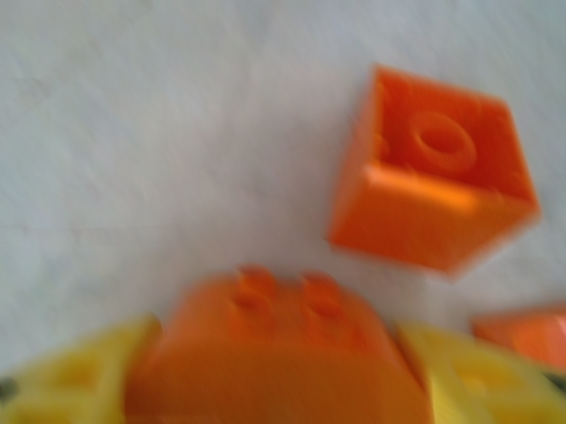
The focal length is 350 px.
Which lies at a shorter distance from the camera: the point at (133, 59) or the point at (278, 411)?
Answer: point at (278, 411)
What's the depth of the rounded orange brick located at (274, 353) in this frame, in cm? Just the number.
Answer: 6.4
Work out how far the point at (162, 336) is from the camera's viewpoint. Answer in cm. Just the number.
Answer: 7.1
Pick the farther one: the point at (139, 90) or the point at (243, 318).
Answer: point at (139, 90)
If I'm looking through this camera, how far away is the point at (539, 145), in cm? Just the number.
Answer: 8.9
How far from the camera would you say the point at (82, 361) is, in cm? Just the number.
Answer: 6.9
